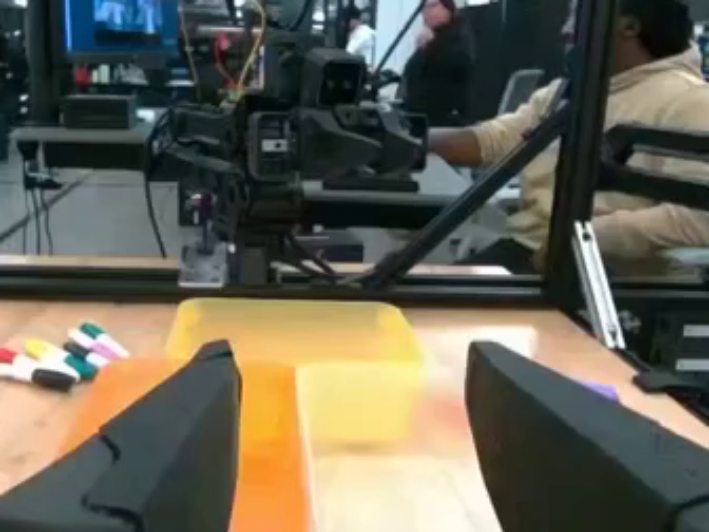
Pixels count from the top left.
the spot at (195,438) z-depth = 74 millimetres
the spot at (575,338) z-depth = 744 millimetres
the spot at (243,241) z-depth = 760 millimetres
the spot at (355,408) z-depth = 498 millimetres
the spot at (254,355) z-depth = 551 millimetres
the spot at (311,220) z-depth = 1108 millimetres
